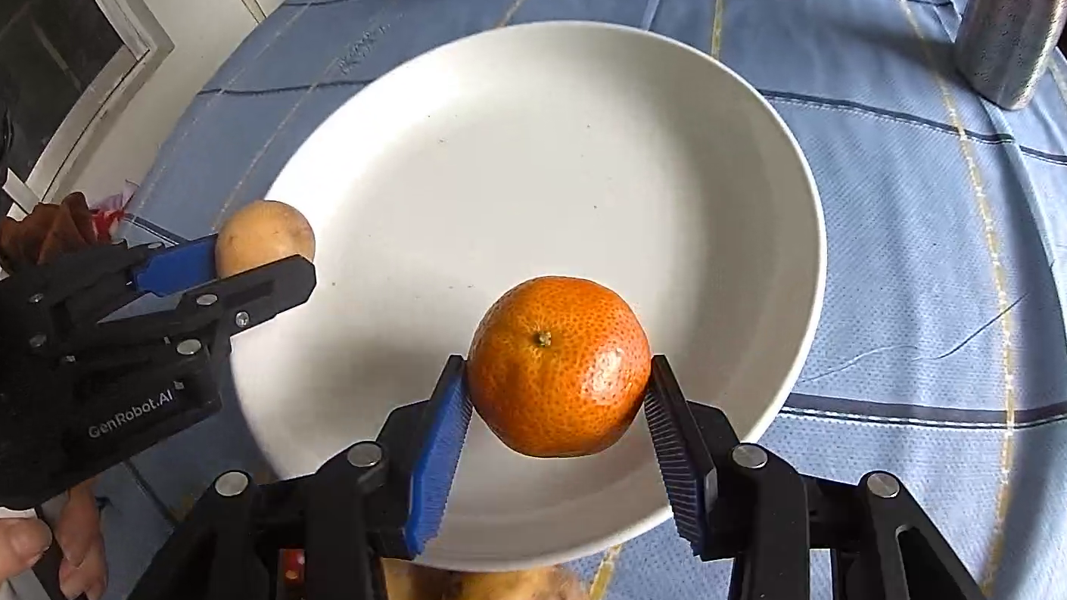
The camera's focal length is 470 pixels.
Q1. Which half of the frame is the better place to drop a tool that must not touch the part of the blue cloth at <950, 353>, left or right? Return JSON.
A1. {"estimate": "left"}

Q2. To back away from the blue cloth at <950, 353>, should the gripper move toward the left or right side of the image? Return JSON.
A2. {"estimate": "left"}

